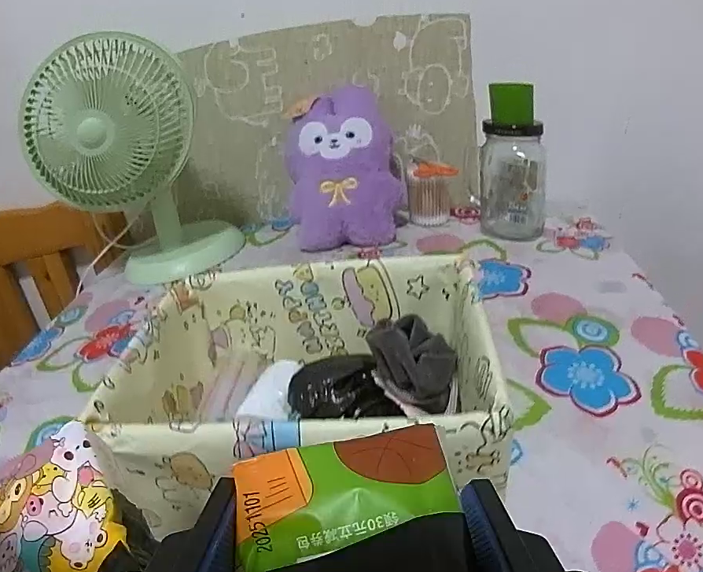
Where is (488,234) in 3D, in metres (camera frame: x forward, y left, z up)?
(0.572, -0.165, 0.066)

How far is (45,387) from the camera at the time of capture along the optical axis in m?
0.402

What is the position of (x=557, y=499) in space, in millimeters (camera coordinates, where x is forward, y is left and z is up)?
(234, -117, -115)

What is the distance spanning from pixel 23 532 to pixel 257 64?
2.133 ft

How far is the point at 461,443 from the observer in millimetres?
171

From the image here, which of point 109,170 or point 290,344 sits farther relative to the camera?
point 109,170

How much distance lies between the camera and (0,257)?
2.476 feet

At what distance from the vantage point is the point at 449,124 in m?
0.642

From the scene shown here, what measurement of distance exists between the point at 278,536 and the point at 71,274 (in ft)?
2.779

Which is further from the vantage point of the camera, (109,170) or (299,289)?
(109,170)

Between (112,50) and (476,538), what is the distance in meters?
0.532

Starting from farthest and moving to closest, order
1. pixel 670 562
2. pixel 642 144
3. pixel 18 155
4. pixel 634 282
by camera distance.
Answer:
pixel 18 155, pixel 642 144, pixel 634 282, pixel 670 562

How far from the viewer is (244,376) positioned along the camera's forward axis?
1.124ft

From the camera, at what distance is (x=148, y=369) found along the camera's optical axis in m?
0.256

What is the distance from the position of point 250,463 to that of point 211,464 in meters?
0.088

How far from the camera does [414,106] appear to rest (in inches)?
25.06

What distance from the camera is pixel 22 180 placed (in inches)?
27.93

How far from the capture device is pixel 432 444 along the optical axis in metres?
0.107

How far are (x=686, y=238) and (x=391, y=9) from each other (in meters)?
0.571

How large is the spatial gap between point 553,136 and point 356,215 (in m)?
0.318

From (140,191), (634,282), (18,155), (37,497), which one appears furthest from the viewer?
(18,155)

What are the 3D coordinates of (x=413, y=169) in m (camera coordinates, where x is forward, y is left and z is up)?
(0.615, -0.079, 0.152)

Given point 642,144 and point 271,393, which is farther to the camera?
point 642,144
